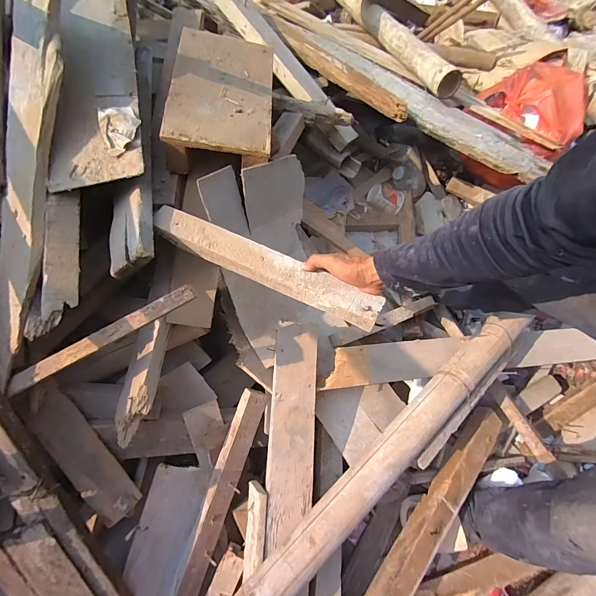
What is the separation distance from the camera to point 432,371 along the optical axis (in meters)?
0.82

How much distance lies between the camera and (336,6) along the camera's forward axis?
1568 millimetres

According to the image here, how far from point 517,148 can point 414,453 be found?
0.97 m

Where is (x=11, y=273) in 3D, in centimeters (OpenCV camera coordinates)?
(-48.2, -4.2, 53.4)

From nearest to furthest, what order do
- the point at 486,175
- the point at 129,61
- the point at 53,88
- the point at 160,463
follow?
the point at 53,88 → the point at 129,61 → the point at 160,463 → the point at 486,175

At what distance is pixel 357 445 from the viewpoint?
2.653 feet

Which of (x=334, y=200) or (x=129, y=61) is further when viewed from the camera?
(x=334, y=200)

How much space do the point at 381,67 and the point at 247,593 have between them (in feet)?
4.79

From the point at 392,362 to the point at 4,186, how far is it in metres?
0.88

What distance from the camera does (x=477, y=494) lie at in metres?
0.86

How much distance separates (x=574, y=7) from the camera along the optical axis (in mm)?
1585

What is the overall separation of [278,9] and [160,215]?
105.9 cm

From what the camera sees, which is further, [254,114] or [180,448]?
[180,448]

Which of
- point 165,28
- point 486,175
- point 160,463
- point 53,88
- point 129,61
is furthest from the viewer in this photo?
point 486,175

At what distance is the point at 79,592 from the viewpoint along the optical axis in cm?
58.6

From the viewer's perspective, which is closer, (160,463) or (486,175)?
(160,463)

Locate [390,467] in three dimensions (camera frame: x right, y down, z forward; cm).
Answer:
(19.3, 35.4, 66.3)

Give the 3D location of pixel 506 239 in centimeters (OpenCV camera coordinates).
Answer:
(23.3, -6.5, 35.3)

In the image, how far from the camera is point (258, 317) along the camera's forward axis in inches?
31.56

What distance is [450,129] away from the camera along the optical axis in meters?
0.95

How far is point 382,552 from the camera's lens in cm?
84.8

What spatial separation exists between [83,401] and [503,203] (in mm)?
849

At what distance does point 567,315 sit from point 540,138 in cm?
83.8
